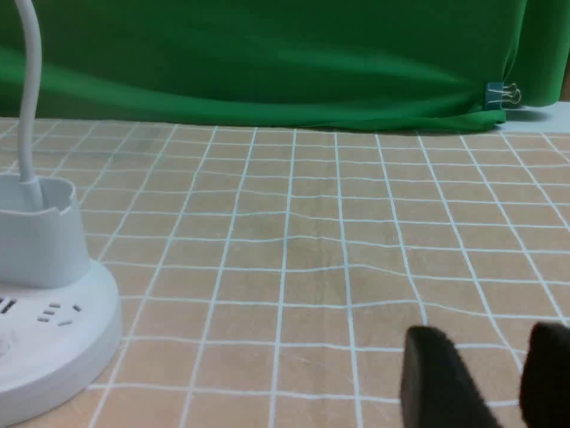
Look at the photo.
As far as I can tell, point (301,280) is 0.41 metres from the camera.
Point (111,326) has a depth from the camera of 0.32 metres.
Point (290,79) has a depth from the camera of 0.69 metres.
Point (338,75) lies at roughly 0.68 metres from the camera.
Point (97,292) has a depth from the camera of 0.34 metres.
The range from the camera to point (383,69) is 0.68 metres.
Relative to the camera, point (184,283) sits at a depth of 0.40 metres.
